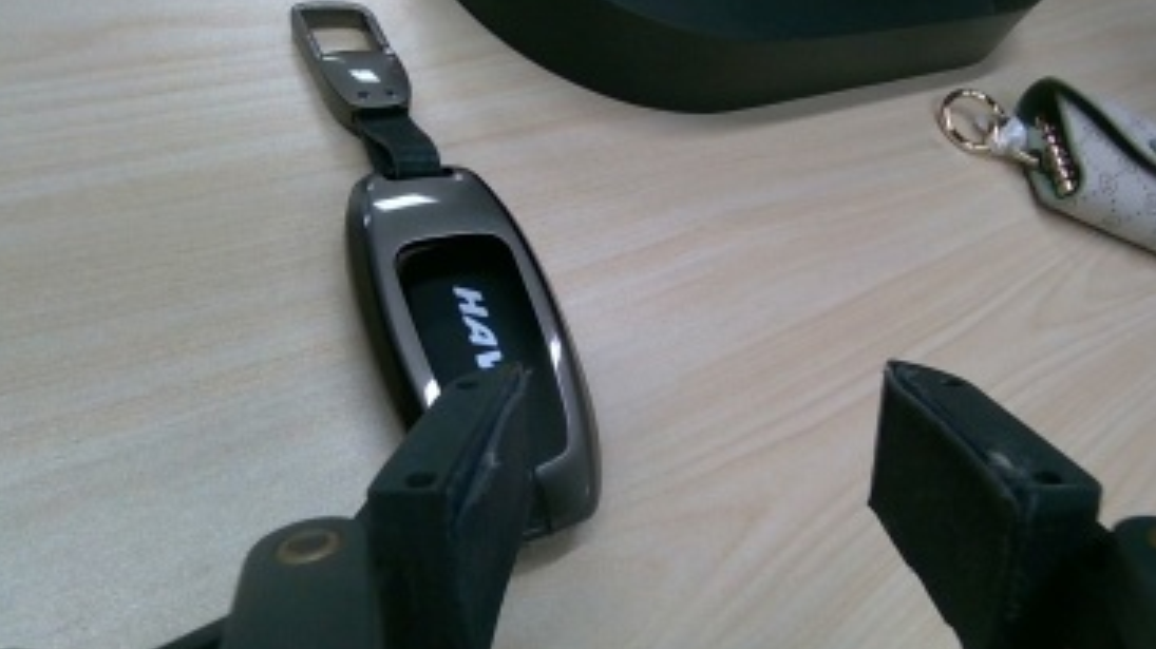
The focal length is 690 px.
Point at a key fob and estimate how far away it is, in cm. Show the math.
Position in the image: (460, 315)
Edges: (386, 382), (558, 317)
Apparent size = sqrt((558 - 386)^2 + (382 - 317)^2) = 184 px
Actual size ≈ 3.8 cm
Depth = focal length * actual size / apparent size = 690 * 3.8 / 184 = 14.2 cm
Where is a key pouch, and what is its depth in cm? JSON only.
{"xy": [1113, 172], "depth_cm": 26.6}
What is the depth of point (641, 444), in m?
0.163
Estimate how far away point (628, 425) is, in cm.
16.5
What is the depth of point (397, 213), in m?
0.148
